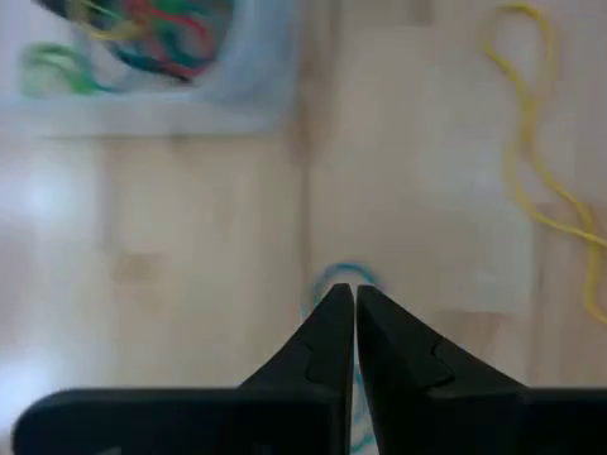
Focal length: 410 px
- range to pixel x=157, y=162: 219 mm
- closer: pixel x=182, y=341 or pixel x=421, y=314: pixel x=421, y=314
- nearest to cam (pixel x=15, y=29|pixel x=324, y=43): pixel x=324, y=43
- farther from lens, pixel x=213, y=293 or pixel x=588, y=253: pixel x=213, y=293
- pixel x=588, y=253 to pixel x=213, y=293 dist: 173 mm
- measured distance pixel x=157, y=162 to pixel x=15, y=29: 124 mm
